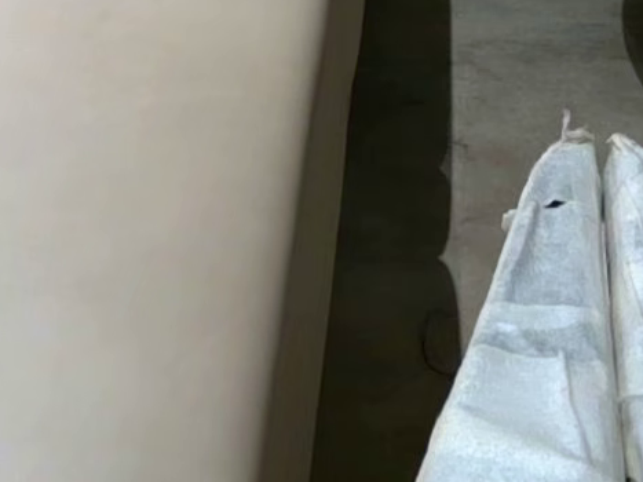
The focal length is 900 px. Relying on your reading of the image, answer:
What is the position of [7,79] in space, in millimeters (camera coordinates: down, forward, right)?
(-89, 529, -166)

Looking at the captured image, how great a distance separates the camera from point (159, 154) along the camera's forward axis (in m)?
0.48

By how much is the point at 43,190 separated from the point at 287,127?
129 millimetres

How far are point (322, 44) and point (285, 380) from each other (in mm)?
250

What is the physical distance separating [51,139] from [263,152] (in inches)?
4.12

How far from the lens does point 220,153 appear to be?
485mm

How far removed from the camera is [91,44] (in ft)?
1.82

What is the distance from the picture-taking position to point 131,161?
1.566ft

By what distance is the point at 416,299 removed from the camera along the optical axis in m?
0.97

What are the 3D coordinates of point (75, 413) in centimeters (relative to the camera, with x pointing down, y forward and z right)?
(6.6, 36.9, -9.0)

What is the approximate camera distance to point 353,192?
3.580ft

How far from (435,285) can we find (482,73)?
0.41 metres

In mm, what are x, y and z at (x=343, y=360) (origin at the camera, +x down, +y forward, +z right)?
(120, 917, 27)

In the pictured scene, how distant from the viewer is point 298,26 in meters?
0.58

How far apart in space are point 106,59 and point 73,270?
6.57 inches

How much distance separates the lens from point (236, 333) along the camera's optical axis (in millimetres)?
406

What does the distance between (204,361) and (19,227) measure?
0.11 meters

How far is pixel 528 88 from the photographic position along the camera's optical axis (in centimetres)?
122.2
